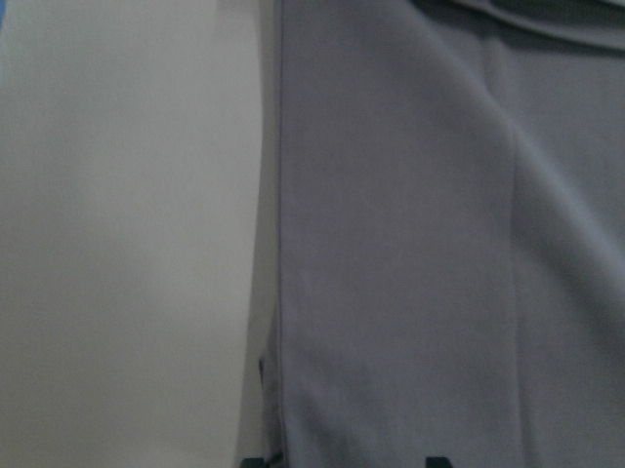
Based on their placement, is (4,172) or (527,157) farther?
(527,157)

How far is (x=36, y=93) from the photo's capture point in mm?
195

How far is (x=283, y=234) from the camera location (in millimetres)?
196

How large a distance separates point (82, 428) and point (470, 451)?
0.156 metres

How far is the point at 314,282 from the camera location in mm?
193

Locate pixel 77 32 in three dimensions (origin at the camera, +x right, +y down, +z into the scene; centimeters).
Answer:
(-10.5, -9.2, 20.3)

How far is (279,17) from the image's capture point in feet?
0.706

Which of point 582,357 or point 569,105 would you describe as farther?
point 569,105

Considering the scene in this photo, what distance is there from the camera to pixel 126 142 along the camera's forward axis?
0.196 meters

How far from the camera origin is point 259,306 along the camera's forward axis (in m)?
0.190

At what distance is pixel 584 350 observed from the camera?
0.203m

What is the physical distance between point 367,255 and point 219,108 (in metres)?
0.093

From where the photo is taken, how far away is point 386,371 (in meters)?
0.191

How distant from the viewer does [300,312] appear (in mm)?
191

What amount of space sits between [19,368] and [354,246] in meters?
0.142

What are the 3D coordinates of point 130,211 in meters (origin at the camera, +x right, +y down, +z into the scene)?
(-0.077, -0.011, 0.191)

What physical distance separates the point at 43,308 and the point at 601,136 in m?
0.265

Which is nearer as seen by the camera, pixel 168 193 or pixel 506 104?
pixel 168 193

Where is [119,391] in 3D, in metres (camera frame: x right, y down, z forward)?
(-0.076, 0.061, 0.178)

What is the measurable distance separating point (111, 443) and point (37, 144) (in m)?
0.126

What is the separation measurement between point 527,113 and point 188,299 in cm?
18.1
